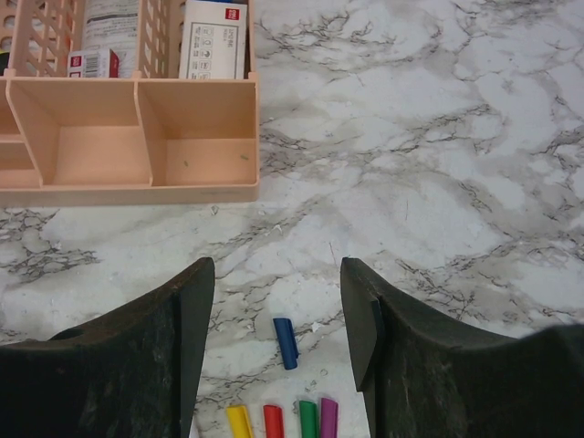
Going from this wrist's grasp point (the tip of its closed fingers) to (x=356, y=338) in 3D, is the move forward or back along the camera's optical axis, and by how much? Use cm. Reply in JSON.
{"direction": "back", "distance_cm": 3.3}

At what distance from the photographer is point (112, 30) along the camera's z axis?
1.076 feet

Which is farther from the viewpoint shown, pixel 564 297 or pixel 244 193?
pixel 564 297

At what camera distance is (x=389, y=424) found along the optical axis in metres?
0.083

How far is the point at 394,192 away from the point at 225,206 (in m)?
0.158

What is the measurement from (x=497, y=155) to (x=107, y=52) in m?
0.381

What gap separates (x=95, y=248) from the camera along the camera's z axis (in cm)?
29.8

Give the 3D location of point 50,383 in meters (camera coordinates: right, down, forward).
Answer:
(-0.034, 0.023, 0.050)

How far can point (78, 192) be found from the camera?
27.1 centimetres

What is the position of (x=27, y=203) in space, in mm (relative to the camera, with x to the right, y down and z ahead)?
(-218, -15, 291)

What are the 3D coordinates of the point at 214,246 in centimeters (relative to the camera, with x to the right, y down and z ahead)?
(-6.8, 2.2, 31.0)

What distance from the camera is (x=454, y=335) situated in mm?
69

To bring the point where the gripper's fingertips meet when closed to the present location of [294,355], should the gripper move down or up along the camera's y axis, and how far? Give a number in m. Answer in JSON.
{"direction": "down", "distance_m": 0.090}

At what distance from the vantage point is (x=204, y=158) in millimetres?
325

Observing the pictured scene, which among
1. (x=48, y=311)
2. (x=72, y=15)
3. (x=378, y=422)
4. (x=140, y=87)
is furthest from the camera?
(x=72, y=15)

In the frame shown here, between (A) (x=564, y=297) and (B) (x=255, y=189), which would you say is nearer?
(B) (x=255, y=189)

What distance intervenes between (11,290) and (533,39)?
0.576 meters

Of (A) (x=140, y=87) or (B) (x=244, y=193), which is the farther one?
(B) (x=244, y=193)

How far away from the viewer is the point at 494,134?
0.368 metres

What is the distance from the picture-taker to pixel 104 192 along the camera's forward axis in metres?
0.277

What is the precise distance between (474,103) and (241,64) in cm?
24.4

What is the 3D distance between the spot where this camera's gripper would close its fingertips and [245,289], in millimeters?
164

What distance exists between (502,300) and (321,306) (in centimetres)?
16.9

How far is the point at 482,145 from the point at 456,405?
366mm

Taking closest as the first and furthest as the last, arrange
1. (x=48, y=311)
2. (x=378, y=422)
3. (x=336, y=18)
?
(x=378, y=422) → (x=48, y=311) → (x=336, y=18)

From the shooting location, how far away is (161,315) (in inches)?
3.46

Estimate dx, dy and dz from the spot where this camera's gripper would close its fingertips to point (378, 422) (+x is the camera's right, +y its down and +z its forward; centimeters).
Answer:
(2.8, 3.3, -5.8)
